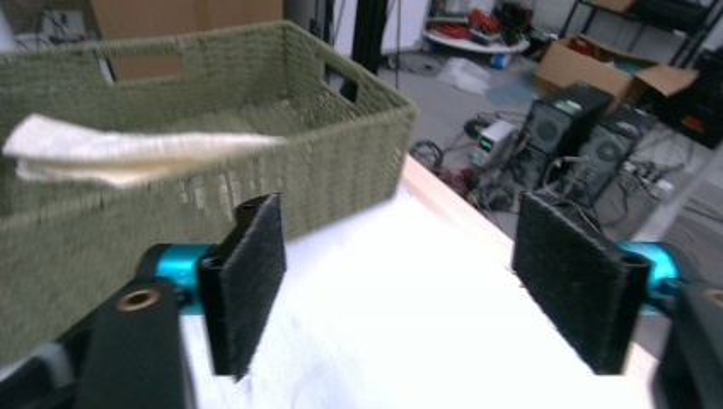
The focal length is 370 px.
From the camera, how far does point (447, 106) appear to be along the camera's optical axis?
210.0 centimetres

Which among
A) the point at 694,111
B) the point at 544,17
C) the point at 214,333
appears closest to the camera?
the point at 214,333

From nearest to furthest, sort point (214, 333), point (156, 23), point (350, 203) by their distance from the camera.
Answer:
point (214, 333), point (350, 203), point (156, 23)

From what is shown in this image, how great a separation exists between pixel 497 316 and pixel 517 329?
2.0 cm

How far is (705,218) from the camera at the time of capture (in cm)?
157.1

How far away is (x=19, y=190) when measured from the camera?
14.52 inches

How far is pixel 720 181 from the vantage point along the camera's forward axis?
1.81 m

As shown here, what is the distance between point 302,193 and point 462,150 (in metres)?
1.55

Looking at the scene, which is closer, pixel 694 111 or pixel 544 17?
pixel 694 111

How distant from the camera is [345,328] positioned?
12.09 inches

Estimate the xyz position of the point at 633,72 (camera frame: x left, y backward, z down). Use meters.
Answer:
(-1.502, -2.028, -0.726)

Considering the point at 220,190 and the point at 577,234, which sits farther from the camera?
the point at 220,190

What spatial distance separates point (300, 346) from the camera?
0.953ft

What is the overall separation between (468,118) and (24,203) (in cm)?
195.8

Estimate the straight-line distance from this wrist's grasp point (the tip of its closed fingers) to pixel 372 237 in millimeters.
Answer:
275

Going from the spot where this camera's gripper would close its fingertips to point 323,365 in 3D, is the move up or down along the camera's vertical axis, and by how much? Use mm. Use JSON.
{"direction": "down", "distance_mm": 117}

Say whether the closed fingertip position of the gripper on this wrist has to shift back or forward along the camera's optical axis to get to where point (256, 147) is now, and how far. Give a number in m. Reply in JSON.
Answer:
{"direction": "forward", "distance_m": 0.164}

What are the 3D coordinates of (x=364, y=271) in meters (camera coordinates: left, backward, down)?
(-0.003, -0.352, 0.064)

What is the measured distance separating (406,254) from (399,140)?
4.52 inches

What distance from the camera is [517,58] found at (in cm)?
277.5

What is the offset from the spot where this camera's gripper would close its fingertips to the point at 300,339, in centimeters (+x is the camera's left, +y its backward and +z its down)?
(5.7, -18.2, 10.2)

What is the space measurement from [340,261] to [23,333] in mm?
235

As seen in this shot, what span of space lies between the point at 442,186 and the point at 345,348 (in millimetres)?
270

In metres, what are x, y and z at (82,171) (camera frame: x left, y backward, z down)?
(0.286, -0.378, -0.034)

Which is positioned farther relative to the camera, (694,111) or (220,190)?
(694,111)

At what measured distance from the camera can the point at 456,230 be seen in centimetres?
42.0

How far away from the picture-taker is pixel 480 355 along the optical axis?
303 mm
